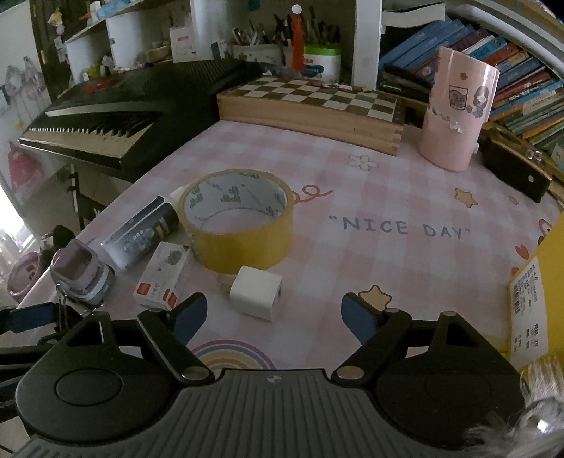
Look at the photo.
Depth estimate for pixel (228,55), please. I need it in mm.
601 mm
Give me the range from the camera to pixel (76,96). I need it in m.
0.616 m
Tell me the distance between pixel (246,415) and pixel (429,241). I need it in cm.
23.3 cm
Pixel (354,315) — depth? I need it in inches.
4.4 in
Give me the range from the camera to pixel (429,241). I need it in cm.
21.6 cm
